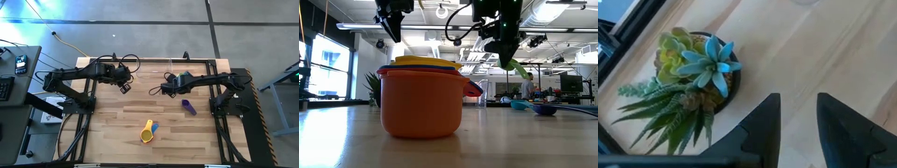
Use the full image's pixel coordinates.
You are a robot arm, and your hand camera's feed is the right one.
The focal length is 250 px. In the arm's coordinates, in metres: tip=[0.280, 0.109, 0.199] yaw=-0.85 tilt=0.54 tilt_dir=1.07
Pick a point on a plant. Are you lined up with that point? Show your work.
Plant: pixel (688, 86)
Going straight down, the gripper lands at: (821, 102)
Offset right in the picture ≈ -0.122 m
Offset up in the picture ≈ 0.016 m
Picture right, in the arm's axes = (cos(yaw), sin(yaw)) = (cos(-0.85), sin(-0.85)) = (0.660, -0.751)
Picture up, in the arm's axes = (-sin(yaw), cos(yaw)) = (0.751, 0.660)
Move = offset right × picture right + offset up × picture up = -0.122 × (0.660, -0.751) + 0.016 × (0.751, 0.660) = (-0.069, 0.102) m
Goal = tip + move = (0.280, 0.109) + (-0.069, 0.102) = (0.211, 0.211) m
Distance to move = √((-0.069)² + 0.102²) = 0.123 m
Lined up (within 0.02 m)? 0.123 ≥ 0.02, so no
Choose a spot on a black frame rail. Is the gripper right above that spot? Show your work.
Black frame rail: pixel (647, 17)
Going straight down, the gripper lands at: (821, 102)
Offset right in the picture ≈ -0.250 m
Offset up in the picture ≈ 0.126 m
Picture right, in the arm's axes = (cos(yaw), sin(yaw)) = (cos(-0.85), sin(-0.85)) = (0.660, -0.751)
Picture up, in the arm's axes = (-sin(yaw), cos(yaw)) = (0.751, 0.660)
Move = offset right × picture right + offset up × picture up = -0.250 × (0.660, -0.751) + 0.126 × (0.751, 0.660) = (-0.070, 0.271) m
Goal = tip + move = (0.280, 0.109) + (-0.070, 0.271) = (0.210, 0.380) m
Distance to move = √((-0.070)² + 0.271²) = 0.280 m
Lined up (within 0.02 m)? 0.280 ≥ 0.02, so no
